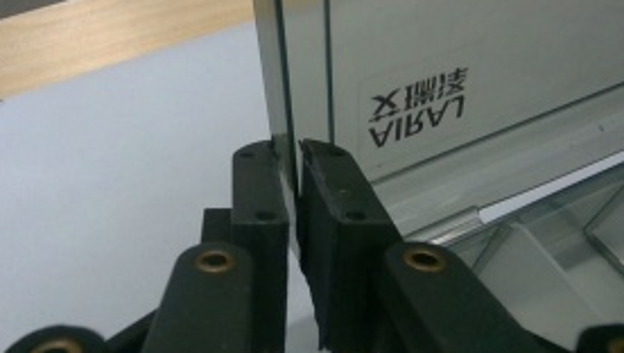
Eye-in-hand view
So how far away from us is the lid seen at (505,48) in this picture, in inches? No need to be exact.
5
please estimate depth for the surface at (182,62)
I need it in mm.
221
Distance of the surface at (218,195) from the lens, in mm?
179
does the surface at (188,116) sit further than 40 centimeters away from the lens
no
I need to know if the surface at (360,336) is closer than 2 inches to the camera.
no
